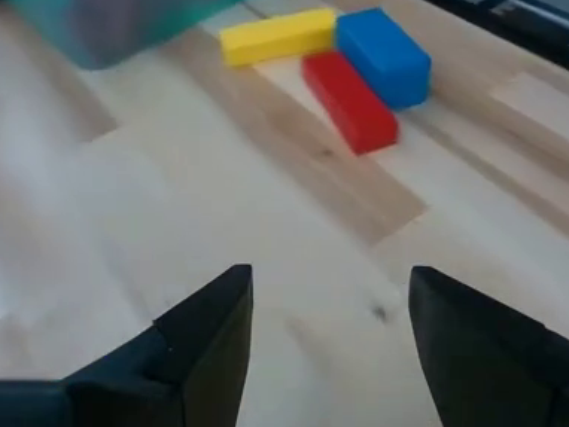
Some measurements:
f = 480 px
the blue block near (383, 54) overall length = 7.0 cm
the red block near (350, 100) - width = 2.7 cm
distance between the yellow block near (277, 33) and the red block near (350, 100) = 8.2 cm
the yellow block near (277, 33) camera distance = 30.7 cm
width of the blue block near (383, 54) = 3.5 cm
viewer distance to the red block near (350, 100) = 26.0 cm
